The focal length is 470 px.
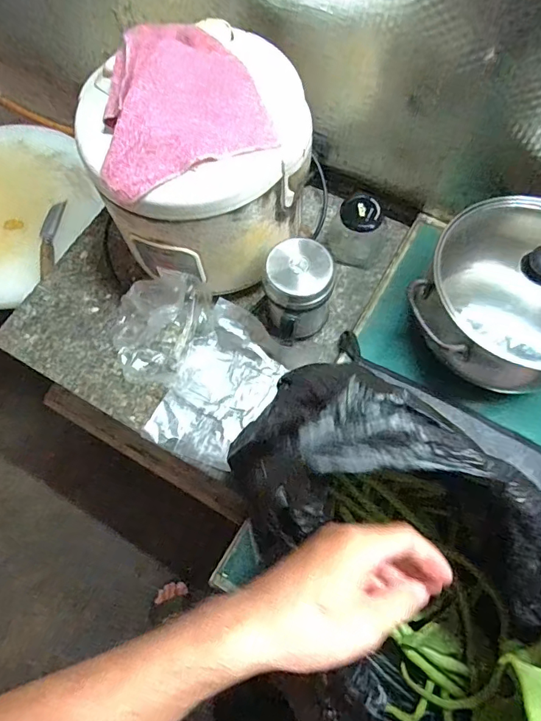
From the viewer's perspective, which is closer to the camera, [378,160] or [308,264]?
[308,264]

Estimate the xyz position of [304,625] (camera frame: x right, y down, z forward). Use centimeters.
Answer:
(2.0, 15.1, 26.6)

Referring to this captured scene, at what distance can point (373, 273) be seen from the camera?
687 mm

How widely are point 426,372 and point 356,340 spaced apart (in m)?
0.101

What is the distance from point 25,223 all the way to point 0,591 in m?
1.050

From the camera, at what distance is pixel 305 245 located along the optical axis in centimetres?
55.2

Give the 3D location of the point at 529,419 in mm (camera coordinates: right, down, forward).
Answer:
(322, 74, 580)

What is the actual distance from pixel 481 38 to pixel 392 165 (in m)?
0.209

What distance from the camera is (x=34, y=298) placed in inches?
27.43

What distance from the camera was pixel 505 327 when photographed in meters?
0.635

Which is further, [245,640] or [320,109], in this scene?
[320,109]

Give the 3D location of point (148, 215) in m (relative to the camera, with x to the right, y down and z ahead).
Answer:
(-0.129, -0.154, 0.494)

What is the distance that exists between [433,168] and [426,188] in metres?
0.036

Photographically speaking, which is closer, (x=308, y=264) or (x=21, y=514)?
(x=308, y=264)

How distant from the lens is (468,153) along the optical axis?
2.004 feet

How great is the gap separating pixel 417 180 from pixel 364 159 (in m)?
0.089

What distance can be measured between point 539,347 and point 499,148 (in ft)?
0.851

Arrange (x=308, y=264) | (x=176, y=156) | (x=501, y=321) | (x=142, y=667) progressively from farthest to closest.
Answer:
(x=501, y=321) > (x=308, y=264) > (x=176, y=156) > (x=142, y=667)

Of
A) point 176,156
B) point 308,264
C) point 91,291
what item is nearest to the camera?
point 176,156

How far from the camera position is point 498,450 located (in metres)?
0.572

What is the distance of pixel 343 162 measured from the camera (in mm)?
740

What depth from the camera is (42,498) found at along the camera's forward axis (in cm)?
138.0

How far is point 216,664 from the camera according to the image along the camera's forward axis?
0.847 ft
